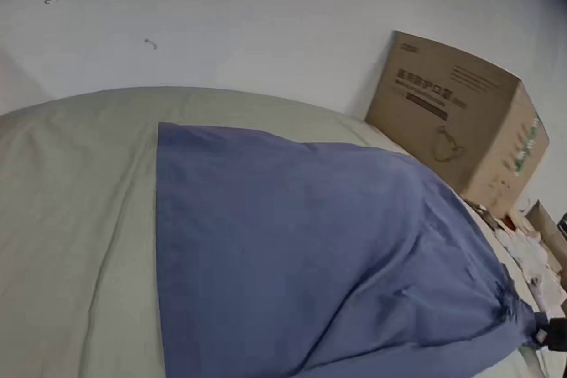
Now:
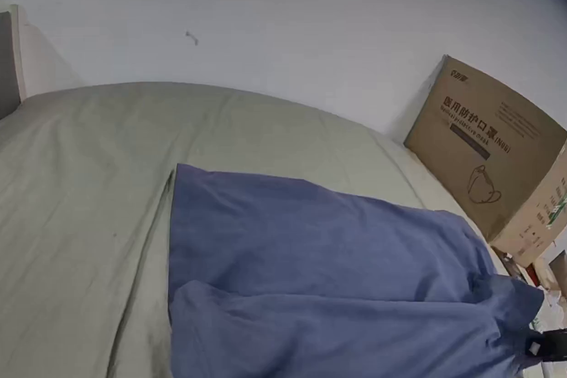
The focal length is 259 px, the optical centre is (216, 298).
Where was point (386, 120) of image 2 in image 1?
[345, 100]
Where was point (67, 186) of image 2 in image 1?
[46, 170]
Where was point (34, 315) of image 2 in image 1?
[19, 270]
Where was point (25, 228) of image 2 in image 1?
[8, 206]
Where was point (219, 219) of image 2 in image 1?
[193, 176]
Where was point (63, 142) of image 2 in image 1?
[39, 141]
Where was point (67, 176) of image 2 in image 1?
[45, 164]
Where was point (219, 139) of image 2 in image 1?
[186, 123]
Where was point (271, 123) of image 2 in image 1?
[233, 109]
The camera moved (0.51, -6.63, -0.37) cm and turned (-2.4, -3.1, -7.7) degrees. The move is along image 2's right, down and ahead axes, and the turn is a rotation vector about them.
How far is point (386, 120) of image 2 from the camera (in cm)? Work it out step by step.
Match in image 1: (345, 100)
Lens distortion: too large to triangulate
Estimated depth ≈ 74.2 cm
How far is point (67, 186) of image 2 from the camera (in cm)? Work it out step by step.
Match in image 1: (46, 170)
Lens distortion: too large to triangulate
Estimated depth ≈ 28.2 cm
